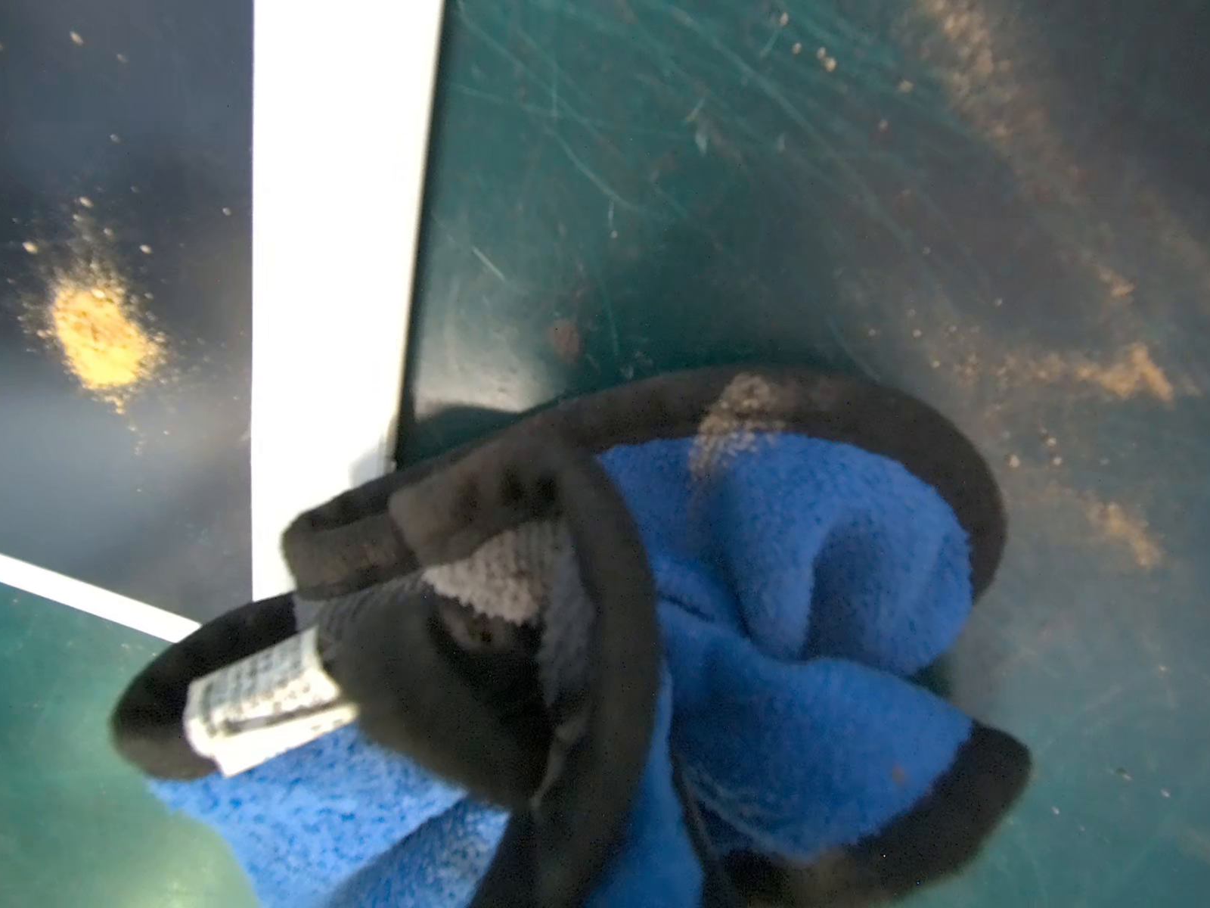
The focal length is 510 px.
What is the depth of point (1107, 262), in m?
0.075
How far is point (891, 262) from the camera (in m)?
0.079
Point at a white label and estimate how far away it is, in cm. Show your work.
Position in the image: (265, 704)
Endpoints: (187, 740), (329, 676)
Size in pixels = sqrt((329 - 187)^2 + (740 - 676)^2) = 156 px
Actual size ≈ 2.3 cm
Distance = focal length * actual size / size in pixels = 510 * 2.3 / 156 = 7.5 cm
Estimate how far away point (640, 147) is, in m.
0.078
